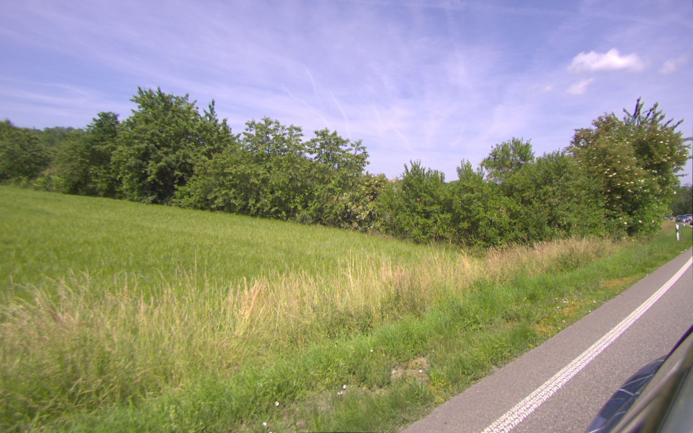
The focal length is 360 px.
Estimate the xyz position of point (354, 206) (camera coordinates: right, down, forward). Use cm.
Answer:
(74, -34, 2091)

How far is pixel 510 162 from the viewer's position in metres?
20.3

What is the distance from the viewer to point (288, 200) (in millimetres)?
22626

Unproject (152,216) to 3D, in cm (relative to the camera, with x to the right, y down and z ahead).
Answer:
(-1105, 22, 2094)

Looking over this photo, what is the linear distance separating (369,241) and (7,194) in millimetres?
29709

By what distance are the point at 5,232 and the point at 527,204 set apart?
22116 millimetres

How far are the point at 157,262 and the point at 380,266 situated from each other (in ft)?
21.6

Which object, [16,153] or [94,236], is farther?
[16,153]

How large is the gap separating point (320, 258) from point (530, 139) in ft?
45.4

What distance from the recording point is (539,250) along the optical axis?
41.6ft

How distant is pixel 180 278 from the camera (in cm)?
857

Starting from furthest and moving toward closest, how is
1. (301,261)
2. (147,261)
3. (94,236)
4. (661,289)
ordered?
1. (94,236)
2. (301,261)
3. (147,261)
4. (661,289)

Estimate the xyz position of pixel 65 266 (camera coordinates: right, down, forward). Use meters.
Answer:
(-6.56, 1.24, 8.50)

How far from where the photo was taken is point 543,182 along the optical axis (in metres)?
18.3

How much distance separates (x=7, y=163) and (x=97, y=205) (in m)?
19.8

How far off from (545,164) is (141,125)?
27925 mm

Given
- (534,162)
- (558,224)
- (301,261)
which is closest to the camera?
(301,261)

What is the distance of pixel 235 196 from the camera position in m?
24.4

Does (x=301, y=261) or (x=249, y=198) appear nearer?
(x=301, y=261)

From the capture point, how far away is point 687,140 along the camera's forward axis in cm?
1961

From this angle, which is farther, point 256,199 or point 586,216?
point 256,199

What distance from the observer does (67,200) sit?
26296 millimetres

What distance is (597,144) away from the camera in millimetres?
21370
